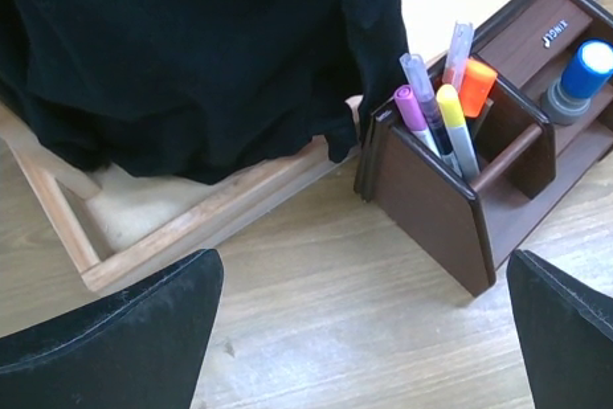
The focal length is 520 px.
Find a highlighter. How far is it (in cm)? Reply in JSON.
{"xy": [405, 101], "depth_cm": 31.1}
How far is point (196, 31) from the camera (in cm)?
23.5
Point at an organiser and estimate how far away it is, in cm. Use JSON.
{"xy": [468, 224], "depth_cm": 33.8}
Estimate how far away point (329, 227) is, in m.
0.440
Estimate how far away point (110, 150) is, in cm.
39.5
